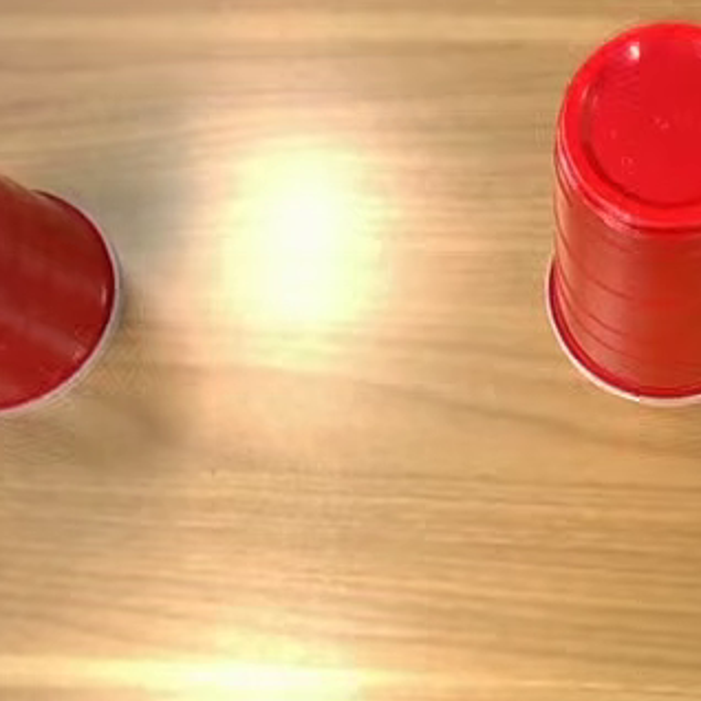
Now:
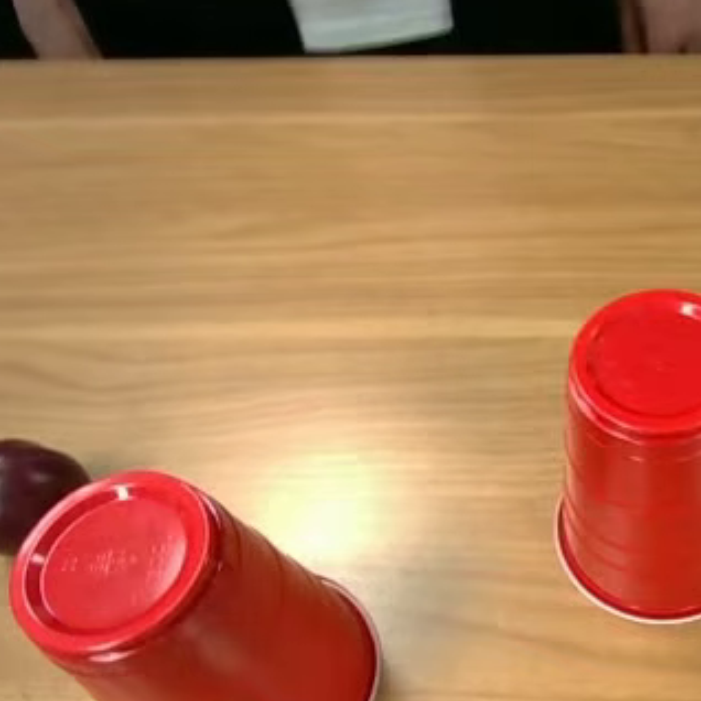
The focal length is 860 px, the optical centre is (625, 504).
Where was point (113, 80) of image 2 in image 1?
out of view
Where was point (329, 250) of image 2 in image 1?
out of view
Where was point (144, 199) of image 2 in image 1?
out of view
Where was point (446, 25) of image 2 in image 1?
out of view
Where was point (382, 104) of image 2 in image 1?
out of view
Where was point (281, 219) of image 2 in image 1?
out of view
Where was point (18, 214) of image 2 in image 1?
out of view
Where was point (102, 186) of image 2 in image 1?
out of view
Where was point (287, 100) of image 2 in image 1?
out of view
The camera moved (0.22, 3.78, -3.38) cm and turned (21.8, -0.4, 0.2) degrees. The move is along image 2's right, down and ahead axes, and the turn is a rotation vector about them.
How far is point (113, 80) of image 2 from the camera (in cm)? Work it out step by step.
Match in image 1: out of view, so can't triangulate
Estimated depth: about 56.9 cm
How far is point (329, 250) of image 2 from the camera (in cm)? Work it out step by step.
Match in image 1: out of view, so can't triangulate
Estimated depth: about 47.9 cm
